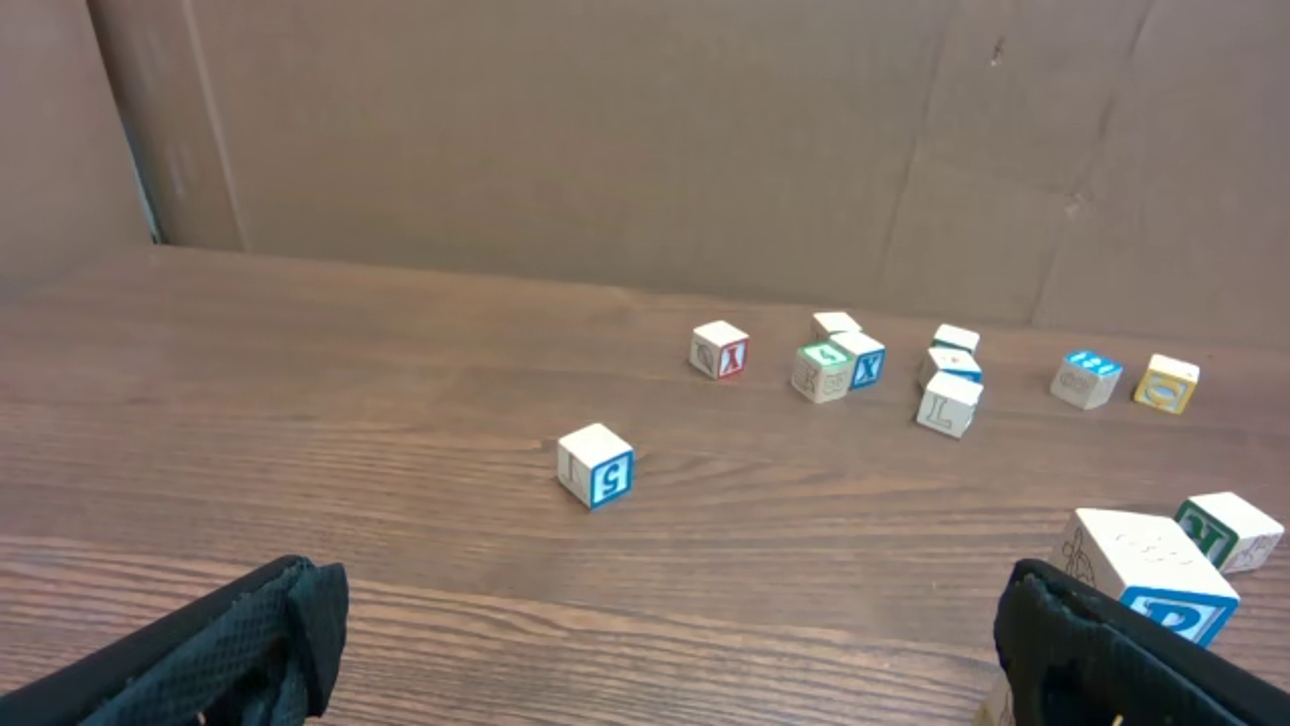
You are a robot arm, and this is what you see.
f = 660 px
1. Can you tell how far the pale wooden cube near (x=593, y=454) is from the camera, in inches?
13.8 in
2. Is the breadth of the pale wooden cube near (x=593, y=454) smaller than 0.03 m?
no
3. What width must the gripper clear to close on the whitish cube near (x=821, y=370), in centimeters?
3.9 cm
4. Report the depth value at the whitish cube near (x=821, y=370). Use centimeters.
45.3 cm
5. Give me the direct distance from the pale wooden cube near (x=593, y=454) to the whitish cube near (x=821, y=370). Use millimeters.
186 mm
